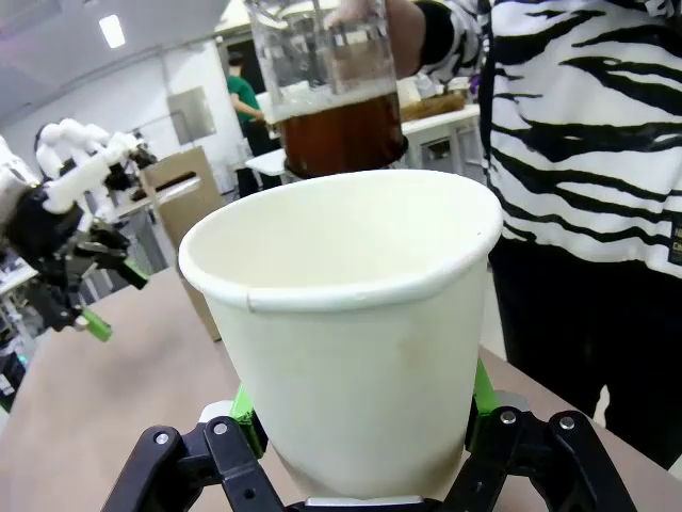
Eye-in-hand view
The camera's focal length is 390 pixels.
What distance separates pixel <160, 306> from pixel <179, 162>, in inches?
10.3 in
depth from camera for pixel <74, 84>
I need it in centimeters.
452.4 cm
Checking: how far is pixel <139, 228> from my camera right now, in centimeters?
207.1 cm
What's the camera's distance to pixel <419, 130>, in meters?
1.600 m
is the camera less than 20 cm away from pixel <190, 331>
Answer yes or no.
No
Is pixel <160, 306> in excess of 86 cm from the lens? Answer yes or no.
No
